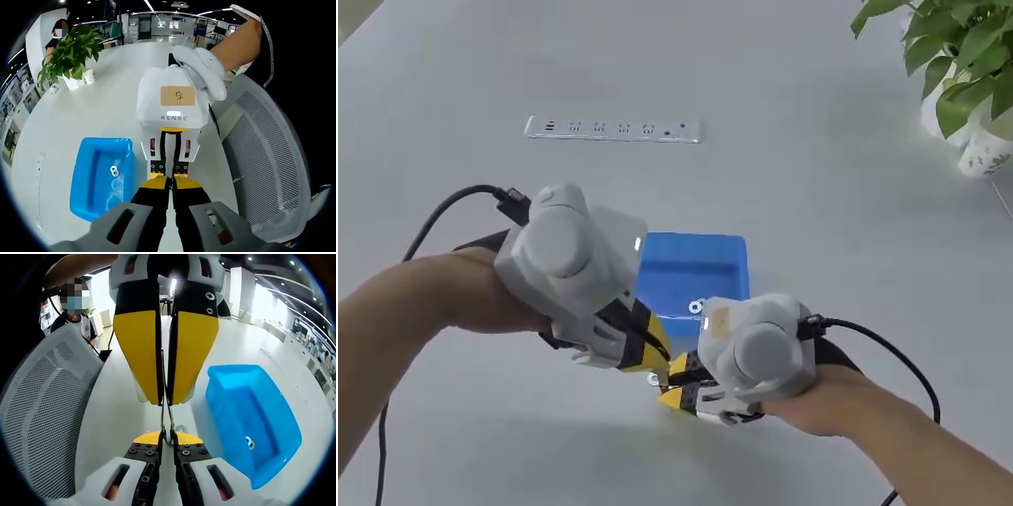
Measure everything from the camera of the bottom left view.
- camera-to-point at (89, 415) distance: 15 cm
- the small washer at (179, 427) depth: 14 cm
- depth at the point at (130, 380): 21 cm
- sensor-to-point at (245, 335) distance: 43 cm
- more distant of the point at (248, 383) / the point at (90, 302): the point at (90, 302)
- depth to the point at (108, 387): 20 cm
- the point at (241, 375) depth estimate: 16 cm
